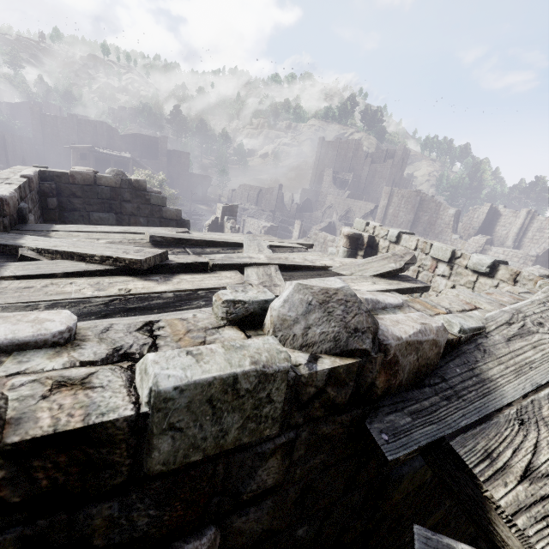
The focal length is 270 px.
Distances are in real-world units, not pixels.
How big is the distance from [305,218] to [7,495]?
183ft

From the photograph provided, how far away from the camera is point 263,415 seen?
3.58 ft

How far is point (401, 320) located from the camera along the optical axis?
5.36ft

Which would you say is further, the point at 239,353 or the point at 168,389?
the point at 239,353

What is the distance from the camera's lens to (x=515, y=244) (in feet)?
118

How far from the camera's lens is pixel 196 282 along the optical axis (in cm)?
360

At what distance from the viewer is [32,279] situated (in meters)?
3.07

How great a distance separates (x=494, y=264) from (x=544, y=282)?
2.02 m

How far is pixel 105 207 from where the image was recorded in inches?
357

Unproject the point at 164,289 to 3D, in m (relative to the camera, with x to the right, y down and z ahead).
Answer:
(-1.31, 0.18, 3.27)

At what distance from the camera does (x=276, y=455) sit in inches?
50.4

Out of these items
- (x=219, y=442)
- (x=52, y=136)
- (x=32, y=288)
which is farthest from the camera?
(x=52, y=136)

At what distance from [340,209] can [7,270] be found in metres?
49.9

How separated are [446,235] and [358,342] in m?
40.0

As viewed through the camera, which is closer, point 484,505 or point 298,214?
point 484,505

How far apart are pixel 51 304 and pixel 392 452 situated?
10.1 feet

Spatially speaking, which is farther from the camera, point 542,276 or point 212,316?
point 542,276

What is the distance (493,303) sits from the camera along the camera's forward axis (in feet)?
9.55

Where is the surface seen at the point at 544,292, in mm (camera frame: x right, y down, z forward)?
(2755, 180, 2803)

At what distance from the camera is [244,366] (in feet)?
3.27

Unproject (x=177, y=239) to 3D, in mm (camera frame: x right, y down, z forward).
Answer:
(-1944, -694, 5480)

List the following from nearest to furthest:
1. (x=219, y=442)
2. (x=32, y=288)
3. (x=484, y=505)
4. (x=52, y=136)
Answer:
(x=219, y=442) < (x=484, y=505) < (x=32, y=288) < (x=52, y=136)

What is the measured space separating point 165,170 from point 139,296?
57.6m
